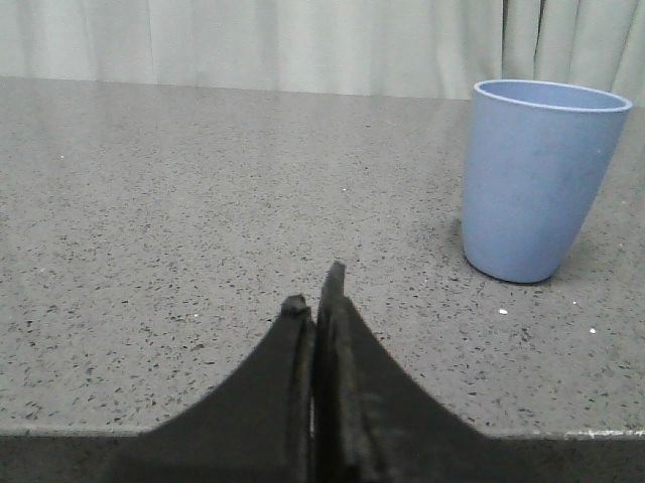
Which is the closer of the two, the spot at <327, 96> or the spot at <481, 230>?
the spot at <481, 230>
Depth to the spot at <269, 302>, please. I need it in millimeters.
about 261 millimetres
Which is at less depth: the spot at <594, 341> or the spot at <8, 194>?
the spot at <594, 341>
